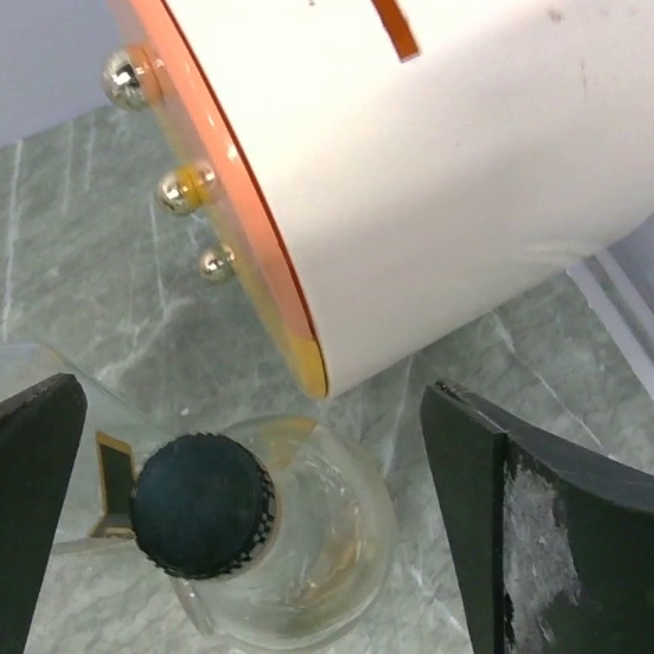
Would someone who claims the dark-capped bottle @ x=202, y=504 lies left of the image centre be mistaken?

No.

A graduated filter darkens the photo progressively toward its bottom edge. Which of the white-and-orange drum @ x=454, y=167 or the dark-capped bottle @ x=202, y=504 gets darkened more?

The dark-capped bottle.

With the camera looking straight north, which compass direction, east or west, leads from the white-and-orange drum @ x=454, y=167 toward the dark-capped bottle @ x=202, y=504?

West.

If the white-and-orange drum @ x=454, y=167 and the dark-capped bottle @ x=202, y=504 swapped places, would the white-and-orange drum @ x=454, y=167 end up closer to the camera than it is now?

Yes.

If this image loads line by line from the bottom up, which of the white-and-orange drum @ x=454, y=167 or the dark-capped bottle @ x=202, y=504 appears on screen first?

The dark-capped bottle.

